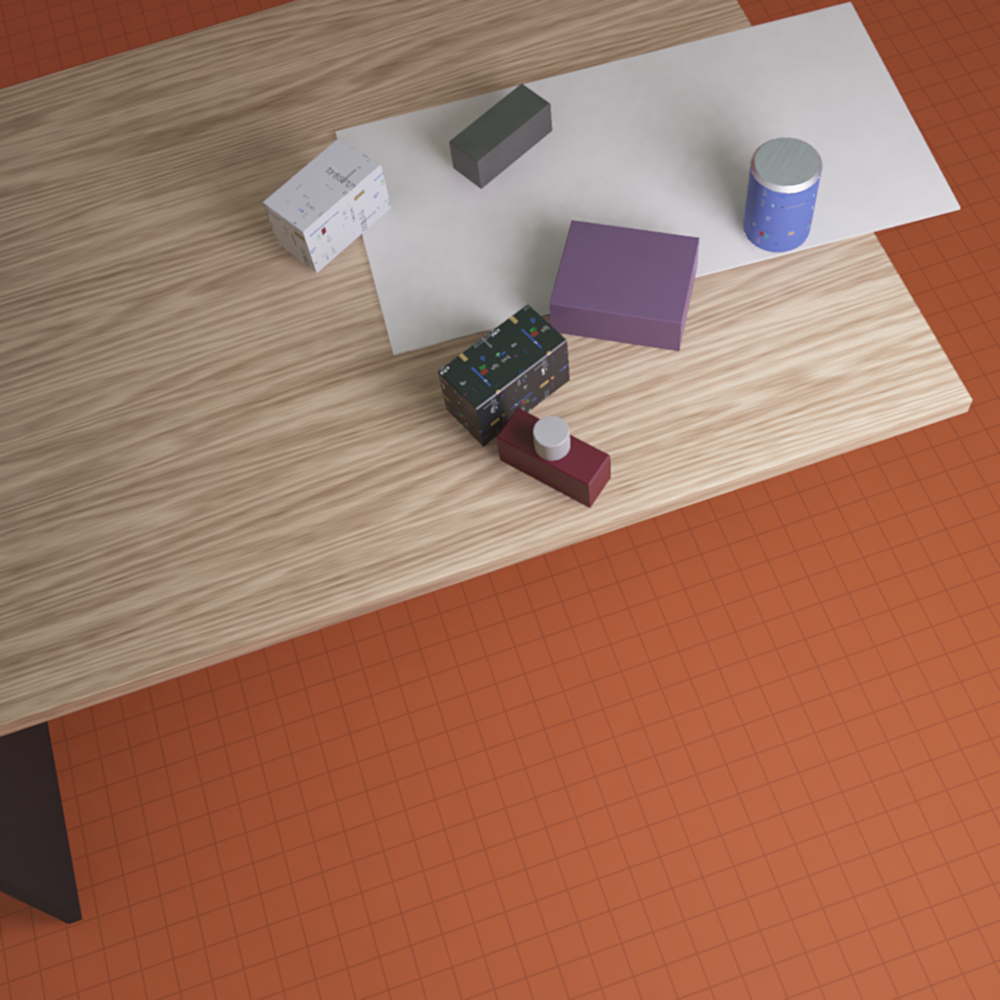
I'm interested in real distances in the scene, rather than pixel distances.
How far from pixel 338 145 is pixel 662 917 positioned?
1.097m

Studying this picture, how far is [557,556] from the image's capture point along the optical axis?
82.77 inches

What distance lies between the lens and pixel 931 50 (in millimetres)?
2509

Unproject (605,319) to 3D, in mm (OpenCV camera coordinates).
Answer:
(111, -190, 1423)

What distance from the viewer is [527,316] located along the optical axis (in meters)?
1.391

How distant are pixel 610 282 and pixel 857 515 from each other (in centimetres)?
83.5

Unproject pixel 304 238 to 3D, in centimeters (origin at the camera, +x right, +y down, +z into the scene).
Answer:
(-21.4, -28.6, 147.8)

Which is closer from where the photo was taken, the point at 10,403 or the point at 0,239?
the point at 10,403

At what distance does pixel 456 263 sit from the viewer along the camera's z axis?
1.522 meters

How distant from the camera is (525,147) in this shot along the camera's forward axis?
1.579m

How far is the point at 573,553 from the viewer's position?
82.78 inches

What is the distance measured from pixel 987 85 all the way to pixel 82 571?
6.198 feet

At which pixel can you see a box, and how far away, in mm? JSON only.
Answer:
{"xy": [505, 374], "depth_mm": 1361}

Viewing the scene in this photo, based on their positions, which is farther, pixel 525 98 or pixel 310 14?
pixel 310 14

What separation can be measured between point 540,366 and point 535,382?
2.3 cm

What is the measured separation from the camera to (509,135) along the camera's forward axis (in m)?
1.540

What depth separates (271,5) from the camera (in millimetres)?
2705

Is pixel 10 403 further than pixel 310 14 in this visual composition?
No
